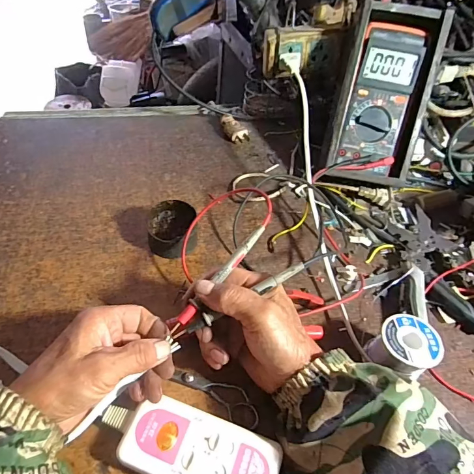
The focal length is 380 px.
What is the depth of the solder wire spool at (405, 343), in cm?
35.4
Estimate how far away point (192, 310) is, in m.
0.325
